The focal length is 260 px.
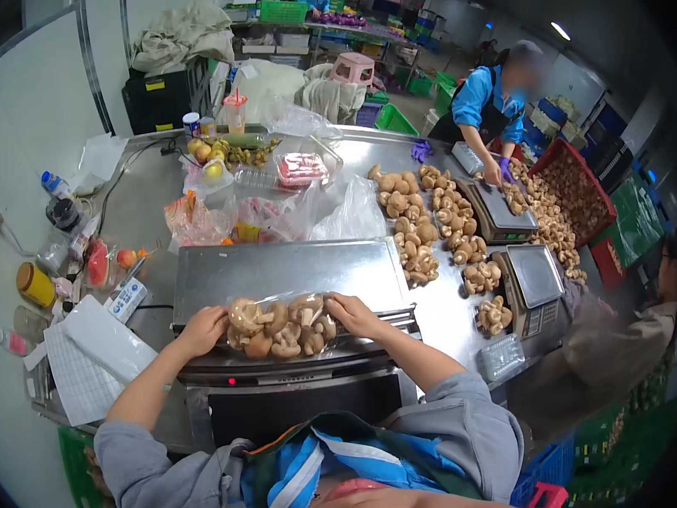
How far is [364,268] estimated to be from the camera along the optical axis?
0.554 metres

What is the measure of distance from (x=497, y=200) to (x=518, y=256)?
29.4 centimetres

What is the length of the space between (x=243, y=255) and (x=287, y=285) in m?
0.110

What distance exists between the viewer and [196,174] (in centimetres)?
76.3

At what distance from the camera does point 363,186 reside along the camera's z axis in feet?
2.739

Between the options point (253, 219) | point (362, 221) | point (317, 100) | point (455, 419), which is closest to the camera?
point (455, 419)

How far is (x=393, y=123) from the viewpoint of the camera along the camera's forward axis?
264.4cm

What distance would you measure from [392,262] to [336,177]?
1.447 feet

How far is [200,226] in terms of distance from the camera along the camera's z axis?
64.7 centimetres

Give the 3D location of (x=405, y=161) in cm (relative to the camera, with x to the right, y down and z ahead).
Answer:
(30.4, -40.8, 108.6)

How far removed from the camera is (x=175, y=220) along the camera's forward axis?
0.624 metres

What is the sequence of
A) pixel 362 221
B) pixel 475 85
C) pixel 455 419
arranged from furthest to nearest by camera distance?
pixel 475 85, pixel 362 221, pixel 455 419

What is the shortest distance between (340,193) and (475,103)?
0.796m

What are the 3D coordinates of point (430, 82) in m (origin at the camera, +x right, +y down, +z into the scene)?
(2.055, -3.653, 4.486)

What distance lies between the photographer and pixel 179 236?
611 millimetres

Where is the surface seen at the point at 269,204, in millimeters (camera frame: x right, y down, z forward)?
(-207, -148, 758)

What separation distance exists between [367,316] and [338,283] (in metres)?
0.116

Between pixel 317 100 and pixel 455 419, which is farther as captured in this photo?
pixel 317 100

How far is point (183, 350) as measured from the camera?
0.329 m

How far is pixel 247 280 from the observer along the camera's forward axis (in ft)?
1.577

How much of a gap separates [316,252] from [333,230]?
0.234 metres

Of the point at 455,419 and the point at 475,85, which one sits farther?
the point at 475,85
